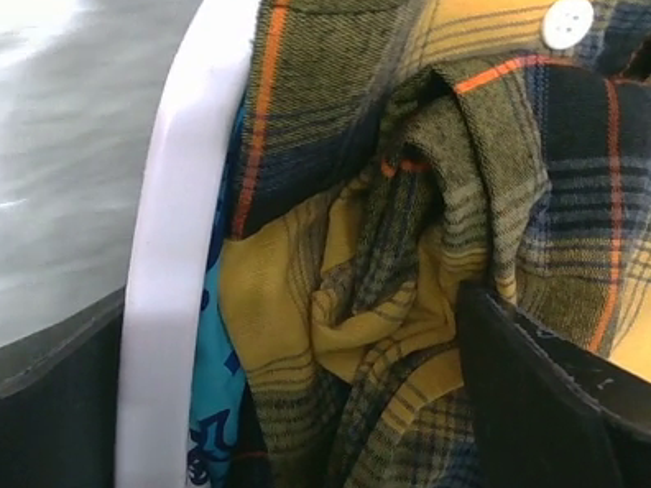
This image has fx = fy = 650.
Operator: How distant is the point at x=189, y=332 from the point at x=413, y=145 (cm)? Leave out the unit.
Robot: 5.5
Operator: Find the depth of the point at x=104, y=32. Measure in cm. Leave out the unit.
Robot: 17.7
Operator: How far is the point at x=97, y=354 from me, looking through this camera (cm)? Leave out the unit.
Robot: 10.7
Operator: What's the range from the camera to the point at x=189, y=332 (cm)? Leave out the unit.
Robot: 10.9
